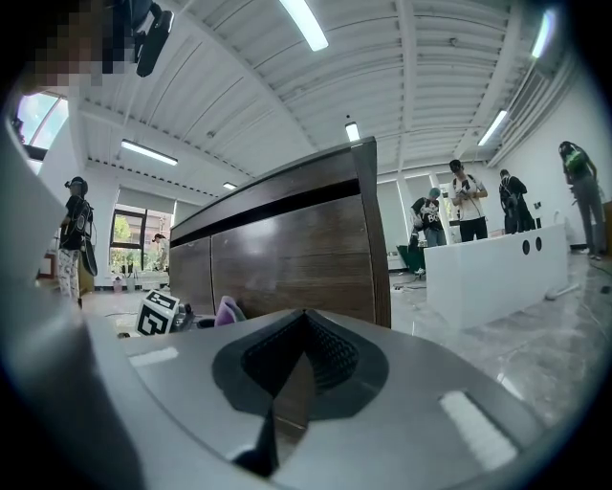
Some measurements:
<question>How far is point (x=221, y=186) from me, looking through this camera in feet? Number only.</question>
<answer>13.0</answer>
<question>Can you tell me whether point (x=217, y=315) or point (x=380, y=131) is closer to the camera?</question>
<answer>point (x=217, y=315)</answer>
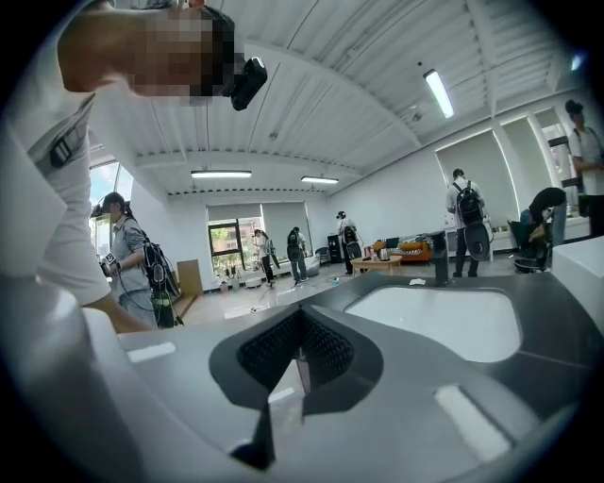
<question>How far is point (x=192, y=205) from me, looking through this camera in feet? Number only.</question>
<answer>11.9</answer>
<question>Can you tell me whether point (x=396, y=324) or point (x=401, y=158) is closer to the camera?</question>
<answer>point (x=396, y=324)</answer>
